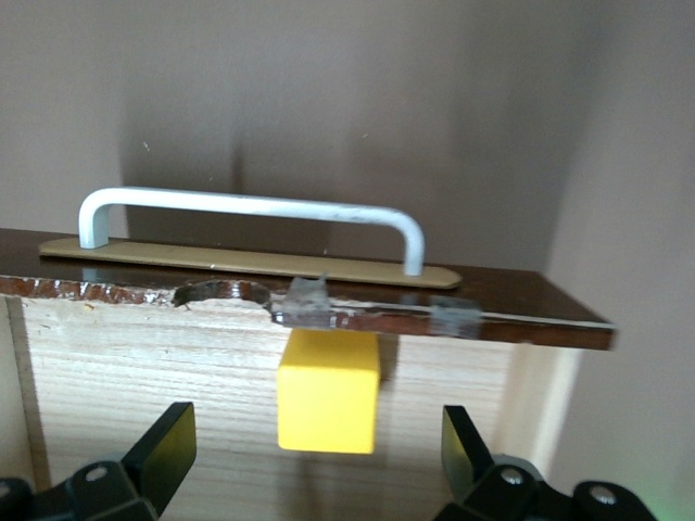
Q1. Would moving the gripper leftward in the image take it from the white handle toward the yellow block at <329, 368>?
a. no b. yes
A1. a

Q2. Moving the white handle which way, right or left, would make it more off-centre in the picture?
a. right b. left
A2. b

